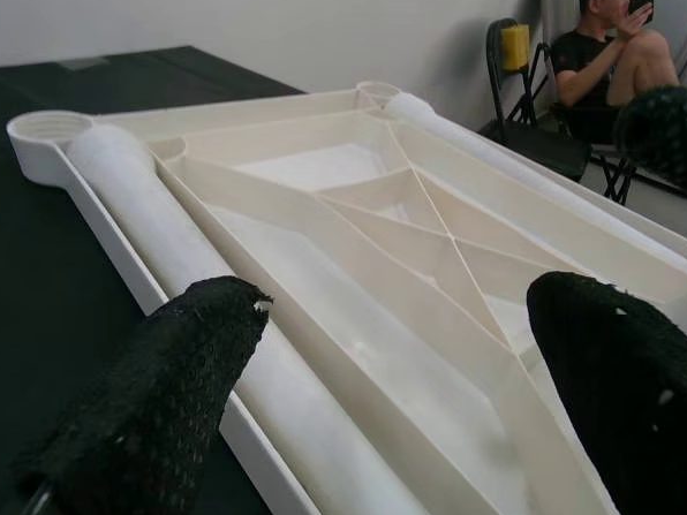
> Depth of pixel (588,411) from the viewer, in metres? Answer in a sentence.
The distance from the camera to pixel (588,411) is 0.078 m.
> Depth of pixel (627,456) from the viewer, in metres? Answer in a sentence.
The distance from the camera to pixel (627,456) is 0.067 m.
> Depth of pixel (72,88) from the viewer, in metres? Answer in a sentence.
The distance from the camera to pixel (72,88) is 0.523 m.
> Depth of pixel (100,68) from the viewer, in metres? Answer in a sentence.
The distance from the camera to pixel (100,68) is 0.586 m.
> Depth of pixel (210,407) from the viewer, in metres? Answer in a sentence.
The distance from the camera to pixel (210,407) is 0.077 m.
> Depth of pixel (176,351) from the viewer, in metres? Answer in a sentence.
The distance from the camera to pixel (176,351) is 0.070 m.
